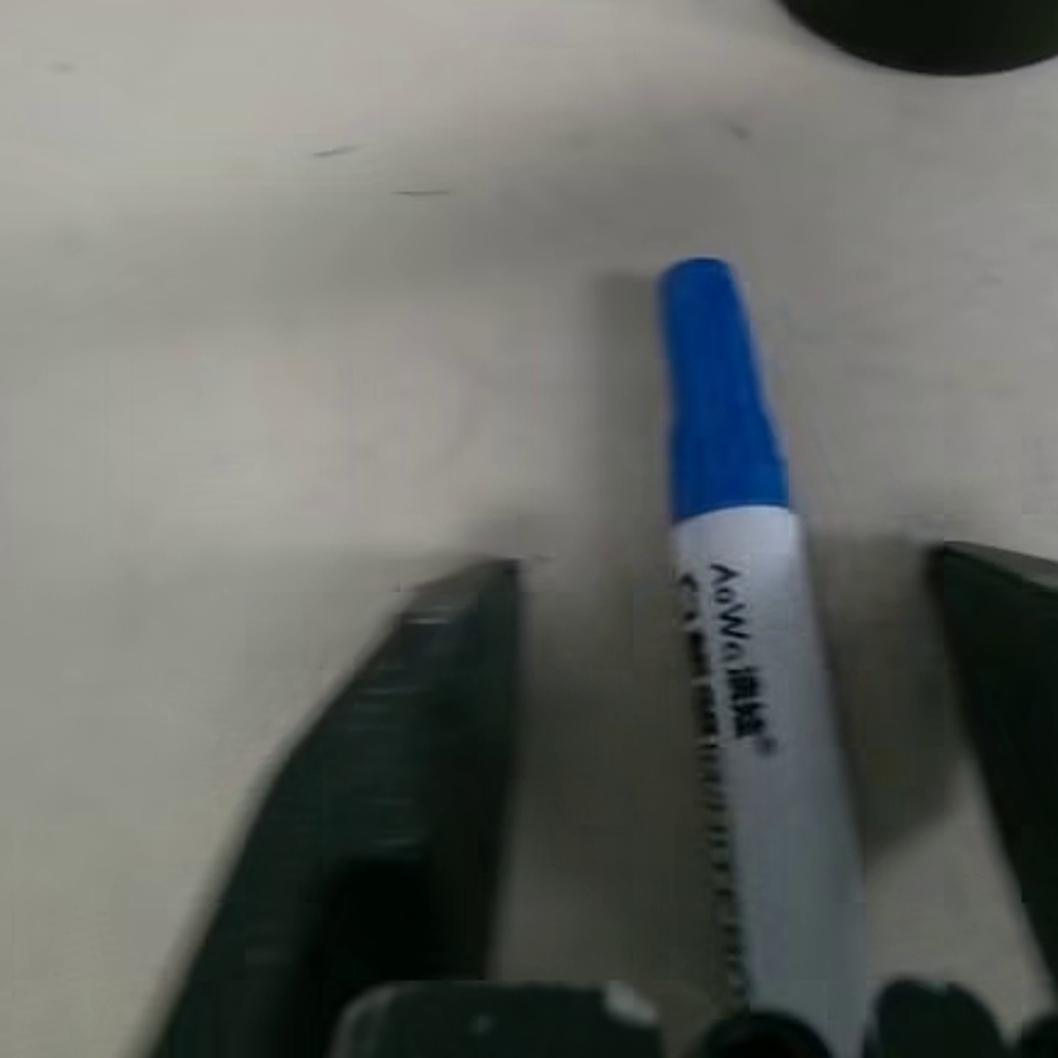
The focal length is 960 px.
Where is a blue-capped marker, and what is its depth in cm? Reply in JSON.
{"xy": [736, 598], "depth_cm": 9.8}
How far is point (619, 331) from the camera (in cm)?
12.2
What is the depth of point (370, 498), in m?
0.115
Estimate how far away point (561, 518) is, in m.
0.114
